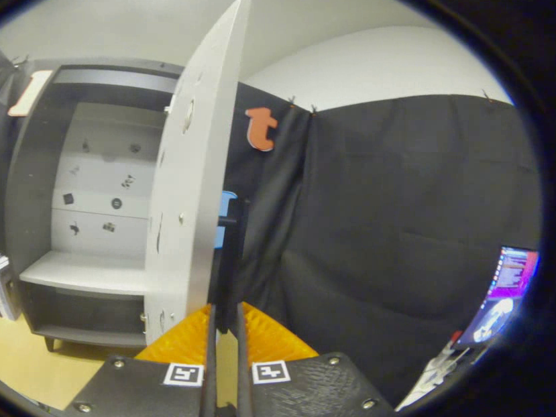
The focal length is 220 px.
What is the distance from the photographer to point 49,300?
33.4 cm

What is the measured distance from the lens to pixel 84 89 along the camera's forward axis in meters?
0.33

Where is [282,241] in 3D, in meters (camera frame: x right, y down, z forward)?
(0.032, 0.222, 1.312)

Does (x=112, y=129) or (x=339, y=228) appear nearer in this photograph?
(x=112, y=129)

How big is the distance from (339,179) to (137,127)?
1.00 metres

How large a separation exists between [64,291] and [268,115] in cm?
136.9

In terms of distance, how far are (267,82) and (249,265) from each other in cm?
200.8

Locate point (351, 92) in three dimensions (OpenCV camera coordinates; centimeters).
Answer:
(54.6, -88.5, 124.4)

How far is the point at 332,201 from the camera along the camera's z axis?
118.1 cm

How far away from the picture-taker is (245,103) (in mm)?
1074

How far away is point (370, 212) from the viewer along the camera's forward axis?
3.349ft

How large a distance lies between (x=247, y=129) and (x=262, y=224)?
60.6cm

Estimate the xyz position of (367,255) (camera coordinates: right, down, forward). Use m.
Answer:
(0.442, 0.246, 0.977)

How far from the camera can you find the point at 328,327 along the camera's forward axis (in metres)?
0.99

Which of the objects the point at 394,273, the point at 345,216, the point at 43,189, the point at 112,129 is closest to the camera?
the point at 43,189

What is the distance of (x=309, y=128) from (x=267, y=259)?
100.0cm

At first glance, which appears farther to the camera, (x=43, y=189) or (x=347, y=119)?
(x=347, y=119)

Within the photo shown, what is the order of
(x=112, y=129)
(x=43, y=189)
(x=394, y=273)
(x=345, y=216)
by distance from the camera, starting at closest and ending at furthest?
(x=43, y=189)
(x=112, y=129)
(x=394, y=273)
(x=345, y=216)

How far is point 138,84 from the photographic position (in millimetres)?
389

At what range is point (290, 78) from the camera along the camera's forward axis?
66.72 inches

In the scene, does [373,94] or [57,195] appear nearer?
[57,195]

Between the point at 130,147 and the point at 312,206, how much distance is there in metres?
0.98

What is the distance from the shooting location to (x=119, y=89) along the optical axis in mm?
383
